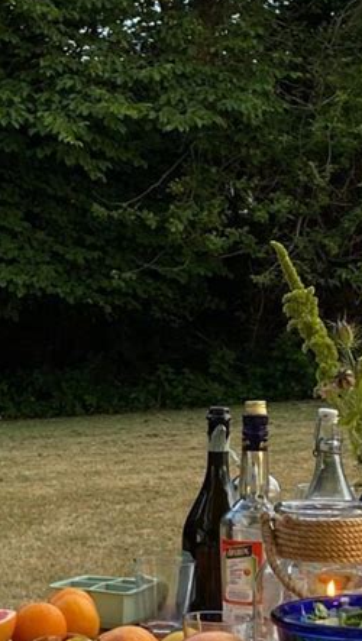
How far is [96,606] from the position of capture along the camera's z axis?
189 cm

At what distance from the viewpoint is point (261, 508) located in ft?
5.55

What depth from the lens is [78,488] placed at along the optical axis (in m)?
8.77

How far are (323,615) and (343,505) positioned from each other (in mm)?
187

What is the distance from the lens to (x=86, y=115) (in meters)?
13.5

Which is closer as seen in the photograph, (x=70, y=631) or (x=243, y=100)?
(x=70, y=631)

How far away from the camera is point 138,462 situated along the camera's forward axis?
993 centimetres

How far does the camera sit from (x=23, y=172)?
1433 cm

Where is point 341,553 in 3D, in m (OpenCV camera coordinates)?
(0.17, 0.25, 1.47)

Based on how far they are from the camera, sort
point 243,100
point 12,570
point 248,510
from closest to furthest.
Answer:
point 248,510
point 12,570
point 243,100

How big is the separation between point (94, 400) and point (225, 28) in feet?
14.1

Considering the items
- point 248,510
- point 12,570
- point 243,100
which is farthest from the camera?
point 243,100

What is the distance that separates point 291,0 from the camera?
15203 mm

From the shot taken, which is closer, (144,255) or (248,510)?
(248,510)

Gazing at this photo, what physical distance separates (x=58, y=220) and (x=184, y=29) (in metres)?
2.44

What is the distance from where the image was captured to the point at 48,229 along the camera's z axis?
1453 cm

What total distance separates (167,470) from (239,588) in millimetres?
7828

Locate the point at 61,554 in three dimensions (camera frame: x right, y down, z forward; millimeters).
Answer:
(-577, 1133, 6433)

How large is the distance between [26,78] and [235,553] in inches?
487

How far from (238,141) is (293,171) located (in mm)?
705

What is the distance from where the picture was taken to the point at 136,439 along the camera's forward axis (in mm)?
11509

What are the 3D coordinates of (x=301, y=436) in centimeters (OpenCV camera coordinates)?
(97, 93, 1073)
